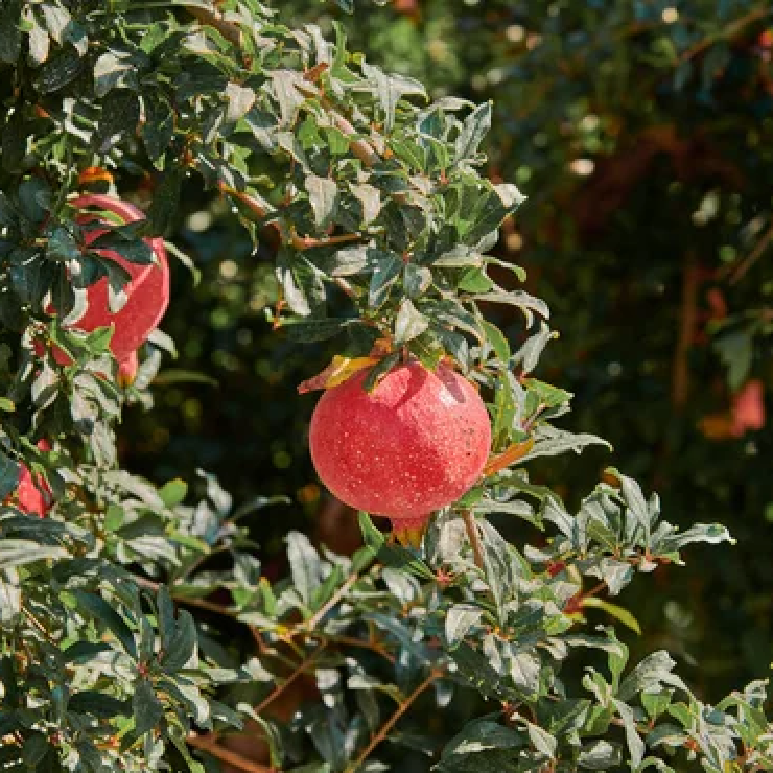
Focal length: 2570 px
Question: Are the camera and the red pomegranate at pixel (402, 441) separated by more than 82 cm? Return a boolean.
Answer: true

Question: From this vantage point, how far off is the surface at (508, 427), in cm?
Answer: 123.0

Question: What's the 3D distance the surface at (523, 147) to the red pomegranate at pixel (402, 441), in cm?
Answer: 103.8

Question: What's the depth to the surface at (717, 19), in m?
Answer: 1.888

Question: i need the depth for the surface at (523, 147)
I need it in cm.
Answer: 216.0

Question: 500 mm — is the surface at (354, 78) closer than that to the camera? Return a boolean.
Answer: false

